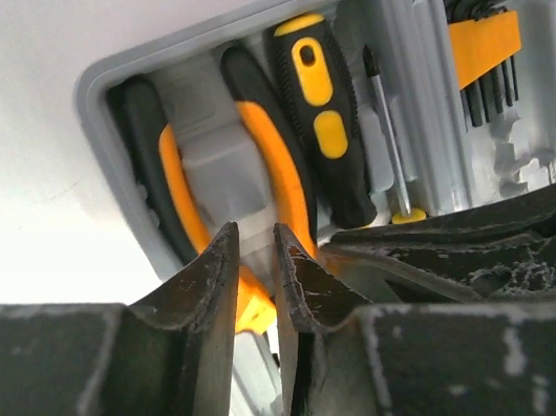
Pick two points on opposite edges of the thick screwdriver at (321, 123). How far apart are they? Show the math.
Real size ≈ 2.2 cm
Opposite edges: (297, 132), (356, 112)
Size in pixels = √((356 − 297)² + (132 − 112)²) = 62 px
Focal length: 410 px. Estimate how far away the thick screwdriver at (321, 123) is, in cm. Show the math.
Depth = focal length × real size ÷ size in pixels = 410 × 2.2 ÷ 62 = 14.5 cm
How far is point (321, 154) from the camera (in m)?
0.15
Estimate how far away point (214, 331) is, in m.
0.07
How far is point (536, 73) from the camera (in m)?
0.18
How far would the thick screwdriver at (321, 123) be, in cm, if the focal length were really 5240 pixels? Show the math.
Depth = focal length × real size ÷ size in pixels = 5240 × 2.2 ÷ 62 = 185.9 cm
